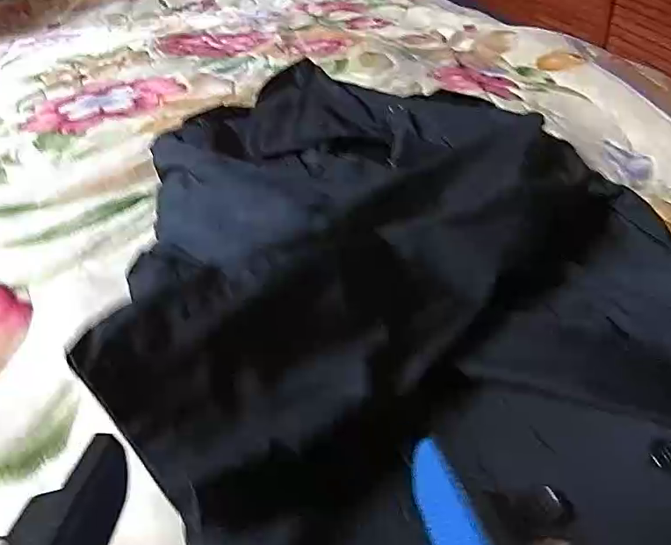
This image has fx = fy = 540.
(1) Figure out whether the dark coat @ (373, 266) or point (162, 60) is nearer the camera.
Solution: the dark coat @ (373, 266)
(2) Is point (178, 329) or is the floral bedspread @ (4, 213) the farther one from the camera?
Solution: the floral bedspread @ (4, 213)
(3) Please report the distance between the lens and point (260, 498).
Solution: 19.3 cm
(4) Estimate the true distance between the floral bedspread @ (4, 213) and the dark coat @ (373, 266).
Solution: 31.4 cm
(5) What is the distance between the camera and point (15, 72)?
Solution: 72.3 cm
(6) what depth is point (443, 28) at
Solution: 95.3 cm
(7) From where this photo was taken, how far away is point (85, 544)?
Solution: 7.6 cm
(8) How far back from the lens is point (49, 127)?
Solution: 53.8 cm
